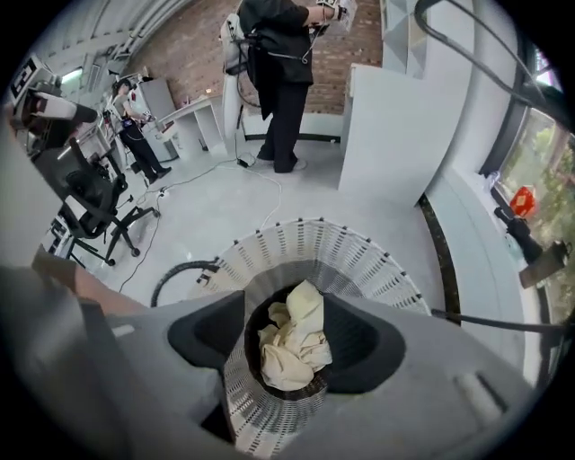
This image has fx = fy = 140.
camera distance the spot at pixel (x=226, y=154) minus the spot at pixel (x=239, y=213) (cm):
70.9
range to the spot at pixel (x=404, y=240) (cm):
60.7
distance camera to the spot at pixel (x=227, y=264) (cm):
22.5
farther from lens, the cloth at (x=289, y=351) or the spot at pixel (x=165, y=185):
spot at pixel (x=165, y=185)
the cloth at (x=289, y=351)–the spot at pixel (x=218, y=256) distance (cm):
36.9
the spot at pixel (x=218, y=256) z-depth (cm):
20.3
